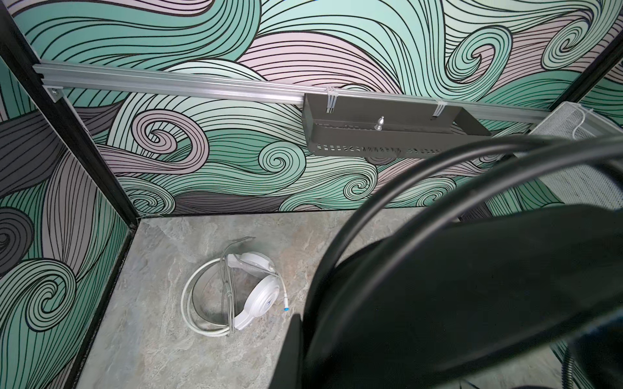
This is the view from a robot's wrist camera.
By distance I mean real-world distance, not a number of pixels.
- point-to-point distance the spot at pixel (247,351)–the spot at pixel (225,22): 62.7 cm
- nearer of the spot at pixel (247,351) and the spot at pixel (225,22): the spot at pixel (225,22)
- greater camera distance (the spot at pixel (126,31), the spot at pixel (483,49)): the spot at pixel (483,49)
